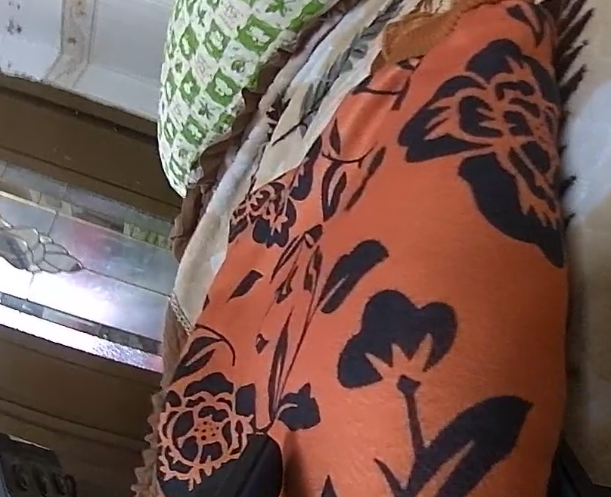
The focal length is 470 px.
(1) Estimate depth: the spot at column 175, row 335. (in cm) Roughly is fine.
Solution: That's 60 centimetres.
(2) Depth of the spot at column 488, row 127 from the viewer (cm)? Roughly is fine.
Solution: Depth: 11 centimetres.
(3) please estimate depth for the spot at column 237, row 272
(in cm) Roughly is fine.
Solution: Roughly 25 centimetres.
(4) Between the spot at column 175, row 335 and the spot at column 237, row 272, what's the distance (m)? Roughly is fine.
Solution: About 0.39 metres apart.
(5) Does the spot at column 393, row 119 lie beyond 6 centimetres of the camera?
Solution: yes
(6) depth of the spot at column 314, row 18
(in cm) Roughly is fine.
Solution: Estimated at 40 centimetres.
